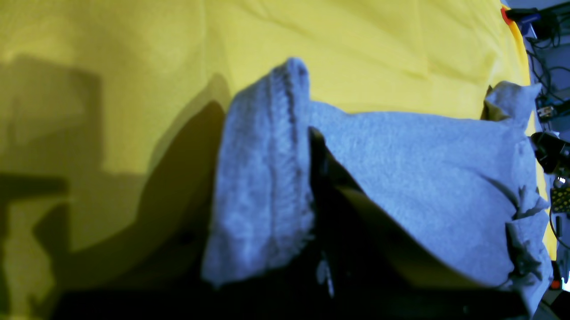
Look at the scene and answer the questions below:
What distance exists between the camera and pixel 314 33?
0.172 metres

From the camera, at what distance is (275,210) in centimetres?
7.8

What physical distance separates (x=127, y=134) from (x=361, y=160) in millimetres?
135

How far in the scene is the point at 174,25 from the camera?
112 mm

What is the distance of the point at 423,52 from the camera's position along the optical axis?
254mm

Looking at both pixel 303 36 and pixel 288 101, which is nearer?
pixel 288 101

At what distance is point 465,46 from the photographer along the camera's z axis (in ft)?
1.079

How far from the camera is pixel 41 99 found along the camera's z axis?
84 mm

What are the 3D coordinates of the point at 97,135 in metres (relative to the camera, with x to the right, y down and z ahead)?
(-0.074, -0.011, 0.092)

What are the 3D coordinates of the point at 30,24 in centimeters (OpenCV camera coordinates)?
(-9.3, -5.0, 8.5)

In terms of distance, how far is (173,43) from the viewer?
11.2 centimetres

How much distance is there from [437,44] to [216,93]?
28.1 centimetres

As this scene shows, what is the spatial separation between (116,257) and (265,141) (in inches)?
2.88

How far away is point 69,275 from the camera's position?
0.274 feet

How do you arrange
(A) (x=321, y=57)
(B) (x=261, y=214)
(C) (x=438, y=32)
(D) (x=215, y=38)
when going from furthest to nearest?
(C) (x=438, y=32) → (A) (x=321, y=57) → (D) (x=215, y=38) → (B) (x=261, y=214)

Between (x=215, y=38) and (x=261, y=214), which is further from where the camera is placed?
(x=215, y=38)

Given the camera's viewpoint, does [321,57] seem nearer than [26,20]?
No

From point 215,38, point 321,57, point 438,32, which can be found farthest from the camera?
point 438,32

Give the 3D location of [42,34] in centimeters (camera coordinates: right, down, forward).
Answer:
(-9.1, -4.7, 8.6)

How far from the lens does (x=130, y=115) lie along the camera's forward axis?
0.099m

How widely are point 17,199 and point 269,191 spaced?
83 millimetres
